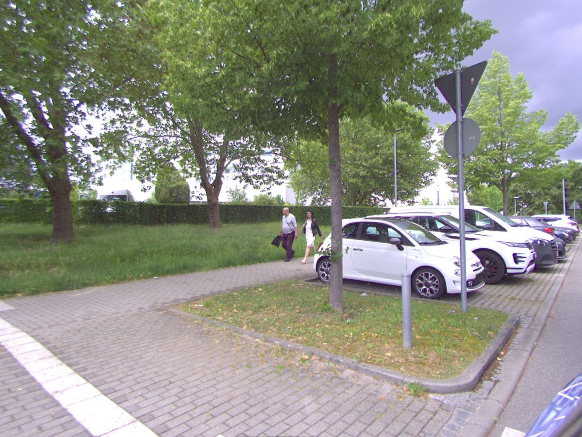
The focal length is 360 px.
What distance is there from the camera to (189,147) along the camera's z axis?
90.6 feet

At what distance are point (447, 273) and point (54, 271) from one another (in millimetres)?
8693

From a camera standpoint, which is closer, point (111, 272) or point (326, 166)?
point (111, 272)

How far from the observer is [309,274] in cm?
910

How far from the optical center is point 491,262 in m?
8.38

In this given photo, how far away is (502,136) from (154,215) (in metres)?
20.4

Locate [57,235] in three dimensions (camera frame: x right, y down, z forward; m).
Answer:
(-9.12, 0.64, 13.80)

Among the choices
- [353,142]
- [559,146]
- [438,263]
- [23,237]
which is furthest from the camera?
[353,142]

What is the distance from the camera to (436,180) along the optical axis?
31.8m

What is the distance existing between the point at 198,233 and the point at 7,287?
9203mm

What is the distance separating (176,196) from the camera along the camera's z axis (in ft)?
121

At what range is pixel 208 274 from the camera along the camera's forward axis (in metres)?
8.89

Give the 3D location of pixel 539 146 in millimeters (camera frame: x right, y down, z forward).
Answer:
(11143, -3115, 16564)

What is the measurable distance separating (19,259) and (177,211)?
17280 mm

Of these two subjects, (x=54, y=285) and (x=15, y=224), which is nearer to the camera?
(x=54, y=285)

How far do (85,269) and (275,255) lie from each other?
5.78 metres

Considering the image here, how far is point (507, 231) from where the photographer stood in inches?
344

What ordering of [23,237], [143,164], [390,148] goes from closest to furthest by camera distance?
[23,237] → [143,164] → [390,148]

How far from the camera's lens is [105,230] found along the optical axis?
1701 centimetres

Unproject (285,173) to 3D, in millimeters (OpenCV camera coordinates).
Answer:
(-413, -3286, 27364)

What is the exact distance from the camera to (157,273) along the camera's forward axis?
8998 millimetres

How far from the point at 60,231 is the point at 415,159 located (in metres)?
28.2

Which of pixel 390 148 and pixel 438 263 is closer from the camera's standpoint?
pixel 438 263
